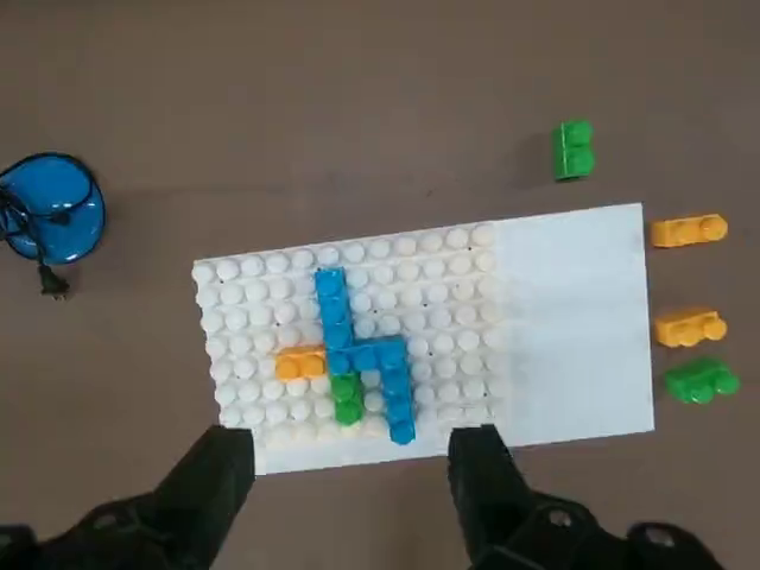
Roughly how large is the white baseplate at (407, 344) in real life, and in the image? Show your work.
Real span: about 55.9 cm
Opposite edges: (211, 368), (646, 316)
Apparent span = sqrt((646 - 211)^2 + (368 - 316)^2) = 438 px
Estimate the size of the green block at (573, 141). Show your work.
Real span: about 6.3 cm
Opposite edges: (572, 121), (575, 177)
Apparent span = sqrt((575 - 572)^2 + (177 - 121)^2) = 56 px
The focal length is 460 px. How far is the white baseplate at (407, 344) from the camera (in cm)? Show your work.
Distance = focal length * real span / apparent span = 460 * 55.9 / 438 = 58.7 cm
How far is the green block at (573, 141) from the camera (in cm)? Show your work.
Distance = focal length * real span / apparent span = 460 * 6.3 / 56 = 51.8 cm
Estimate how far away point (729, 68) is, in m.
0.553
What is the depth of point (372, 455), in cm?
61.5
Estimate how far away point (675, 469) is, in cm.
61.5
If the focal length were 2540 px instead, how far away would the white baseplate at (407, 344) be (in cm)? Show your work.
Distance = focal length * real span / apparent span = 2540 * 55.9 / 438 = 324.2 cm
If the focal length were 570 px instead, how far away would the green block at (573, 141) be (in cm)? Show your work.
Distance = focal length * real span / apparent span = 570 * 6.3 / 56 = 64.1 cm
